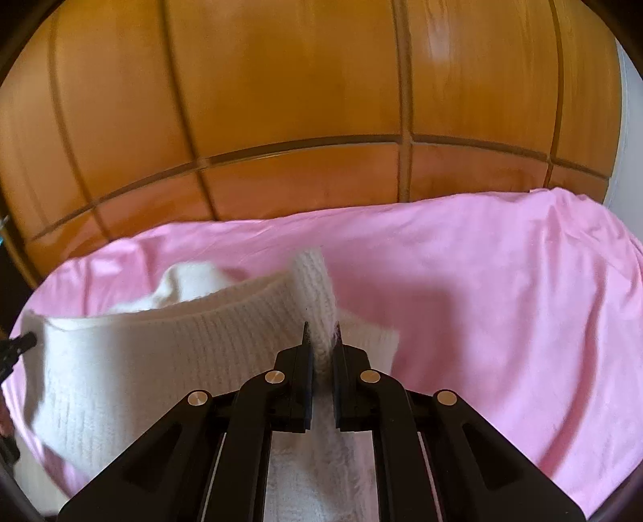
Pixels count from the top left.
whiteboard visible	False
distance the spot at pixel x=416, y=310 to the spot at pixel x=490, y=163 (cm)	36.8
